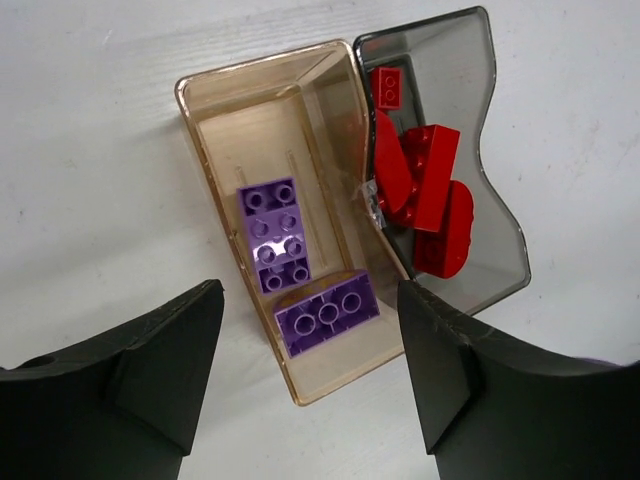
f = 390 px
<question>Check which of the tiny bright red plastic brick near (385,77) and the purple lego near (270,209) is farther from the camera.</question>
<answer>the tiny bright red plastic brick</answer>
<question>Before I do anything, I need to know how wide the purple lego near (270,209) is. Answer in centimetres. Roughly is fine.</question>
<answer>3 cm</answer>
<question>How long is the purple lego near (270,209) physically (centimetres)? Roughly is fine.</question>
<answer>6 cm</answer>
